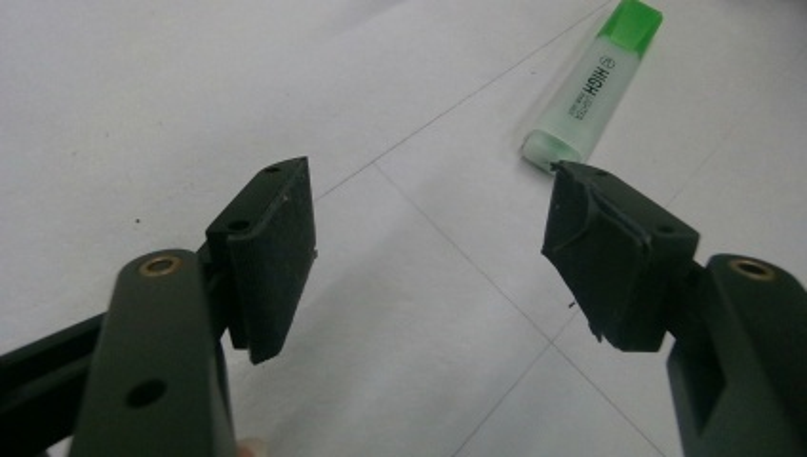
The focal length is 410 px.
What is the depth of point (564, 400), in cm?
13.3
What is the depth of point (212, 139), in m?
0.158
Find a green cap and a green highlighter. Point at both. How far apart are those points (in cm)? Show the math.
Green cap: at (629, 29), depth ≈ 19.6 cm
Green highlighter: at (564, 138), depth ≈ 16.2 cm
Gap across the image ≈ 7.5 cm
Depth gap = 19.6 − 16.2 = 3.4 cm
Total distance = √(gap across the image² + depth gap²) = √(7.5² + 3.4²) = 8.2 cm
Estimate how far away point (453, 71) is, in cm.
19.0
